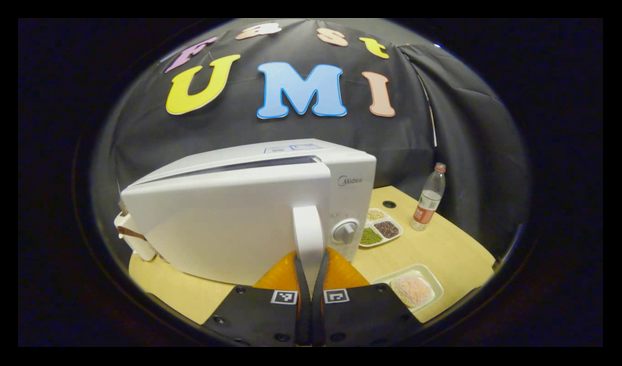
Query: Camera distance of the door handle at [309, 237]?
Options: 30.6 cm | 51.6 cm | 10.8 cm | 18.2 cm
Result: 10.8 cm
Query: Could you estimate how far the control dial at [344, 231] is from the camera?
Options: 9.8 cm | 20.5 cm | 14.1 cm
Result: 20.5 cm
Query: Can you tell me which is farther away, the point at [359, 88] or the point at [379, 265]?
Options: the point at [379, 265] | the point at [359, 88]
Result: the point at [359, 88]
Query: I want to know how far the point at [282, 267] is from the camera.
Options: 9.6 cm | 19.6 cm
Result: 9.6 cm
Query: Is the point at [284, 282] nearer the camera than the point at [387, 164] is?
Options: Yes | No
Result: Yes
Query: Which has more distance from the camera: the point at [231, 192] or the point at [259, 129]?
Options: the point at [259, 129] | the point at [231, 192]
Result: the point at [259, 129]
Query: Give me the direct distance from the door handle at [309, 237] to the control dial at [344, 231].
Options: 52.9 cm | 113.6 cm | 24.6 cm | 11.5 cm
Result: 11.5 cm
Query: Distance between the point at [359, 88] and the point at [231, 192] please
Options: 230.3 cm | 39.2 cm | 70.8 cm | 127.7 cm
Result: 70.8 cm
